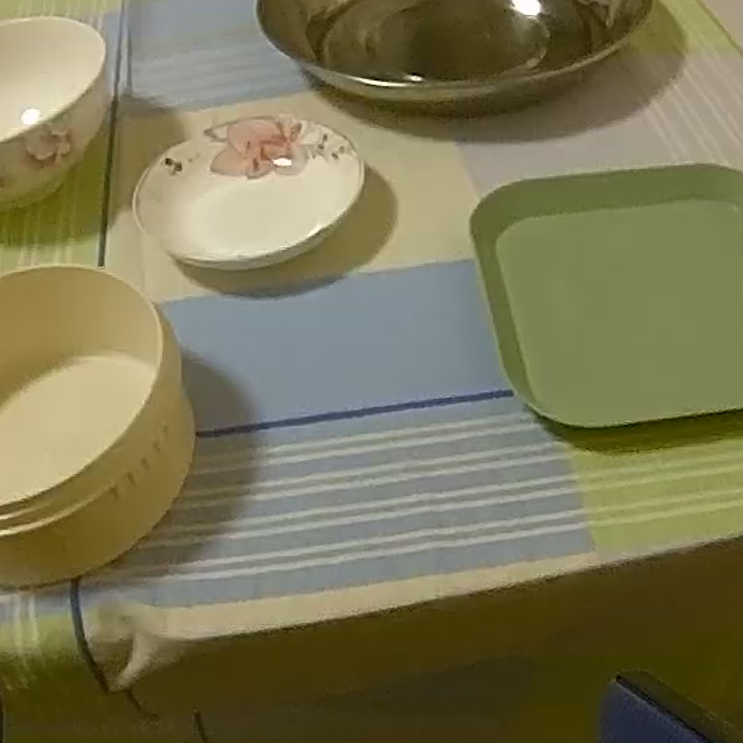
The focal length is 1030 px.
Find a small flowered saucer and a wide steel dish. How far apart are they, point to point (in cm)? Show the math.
Small flowered saucer: pixel (249, 189), depth ≈ 47.8 cm
Wide steel dish: pixel (454, 6), depth ≈ 55.2 cm
Offset in the image plane ≈ 17.4 cm
Depth offset = 55.2 - 47.8 = 7.4 cm
Total distance = sqrt(offset in the image plane^2 + depth offset^2) = sqrt(17.4^2 + 7.4^2) = 18.9 cm
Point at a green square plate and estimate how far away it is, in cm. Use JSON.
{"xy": [659, 297], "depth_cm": 39.5}
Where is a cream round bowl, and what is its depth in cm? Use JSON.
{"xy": [30, 419], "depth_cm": 40.2}
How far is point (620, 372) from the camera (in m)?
0.375
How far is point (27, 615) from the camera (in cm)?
35.1
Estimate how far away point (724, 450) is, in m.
0.347
